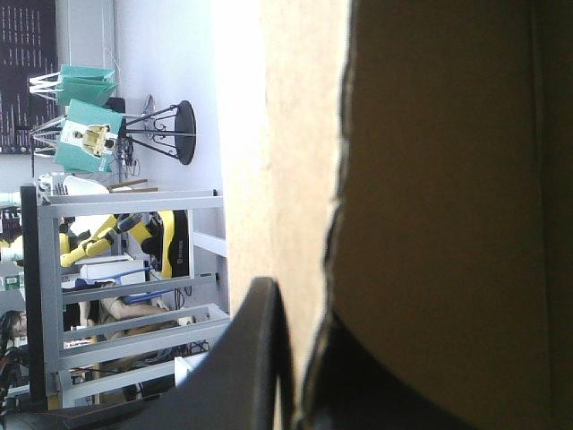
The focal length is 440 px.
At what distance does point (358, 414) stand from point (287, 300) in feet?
0.125

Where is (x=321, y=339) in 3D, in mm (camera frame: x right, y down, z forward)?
(7, 28, 84)

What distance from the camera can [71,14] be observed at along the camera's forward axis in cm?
432.5

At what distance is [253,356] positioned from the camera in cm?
7.8

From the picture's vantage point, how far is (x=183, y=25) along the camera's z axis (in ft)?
9.429

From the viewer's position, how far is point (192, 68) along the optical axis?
2.785 meters

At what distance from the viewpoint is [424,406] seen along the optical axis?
0.063 meters

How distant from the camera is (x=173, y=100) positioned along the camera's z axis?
3.060 metres

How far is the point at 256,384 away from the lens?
0.228 ft

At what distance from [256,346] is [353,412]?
2.5cm

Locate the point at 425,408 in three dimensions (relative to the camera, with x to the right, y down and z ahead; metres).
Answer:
(0.020, 0.030, 0.062)

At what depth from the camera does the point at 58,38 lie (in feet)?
14.076

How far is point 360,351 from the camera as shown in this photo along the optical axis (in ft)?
0.263

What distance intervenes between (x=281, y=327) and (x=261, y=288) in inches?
0.51

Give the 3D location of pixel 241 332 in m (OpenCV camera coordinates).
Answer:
(-0.008, 0.027, 0.087)
